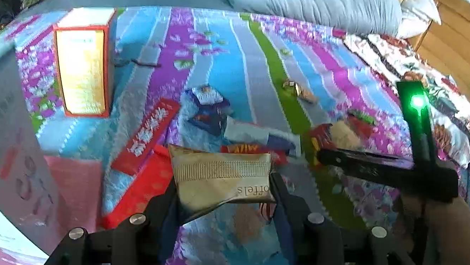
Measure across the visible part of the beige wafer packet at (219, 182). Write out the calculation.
True size ≈ 4.6 cm
Edges: (177, 189), (268, 176)
Apparent size = √((268 − 177)² + (189 − 176)²) = 92 px
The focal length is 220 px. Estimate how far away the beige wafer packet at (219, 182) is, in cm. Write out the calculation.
Depth = focal length × true size / apparent size = 220 × 4.6 / 92 = 11.0 cm
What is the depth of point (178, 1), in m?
0.788
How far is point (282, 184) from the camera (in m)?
0.106
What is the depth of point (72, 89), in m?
0.238
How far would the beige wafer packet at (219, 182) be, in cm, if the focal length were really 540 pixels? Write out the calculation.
Depth = focal length × true size / apparent size = 540 × 4.6 / 92 = 27.0 cm
